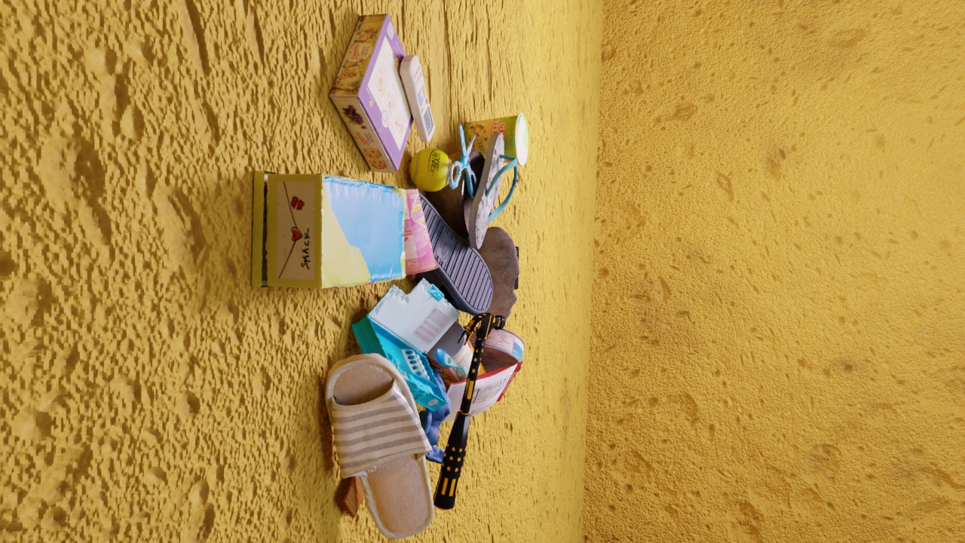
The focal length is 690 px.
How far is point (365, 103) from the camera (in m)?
0.88
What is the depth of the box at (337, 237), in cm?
78.0
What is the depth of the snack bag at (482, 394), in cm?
118.6
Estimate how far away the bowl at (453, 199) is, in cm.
116.9
